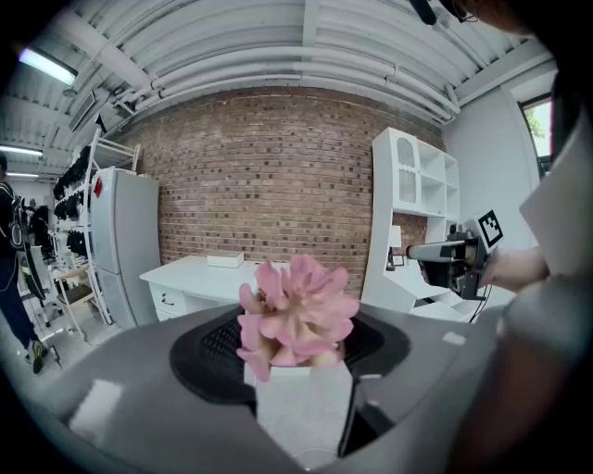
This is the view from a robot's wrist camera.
Which sits closer to the camera, the white table at (195, 273) or point (422, 217), in this frame?

The white table at (195, 273), it seems.

How far does the camera sit from point (338, 148)?

It's 115.7 cm away.

Depth to point (363, 262), please.

Depth: 128.3 cm.

How far back from the lens is point (296, 136)?

Looks like 113.3 cm.

Estimate the camera's range to point (222, 230).

Approximately 120.7 cm.

Estimate the camera's range to point (310, 227).

Looks like 122.7 cm.

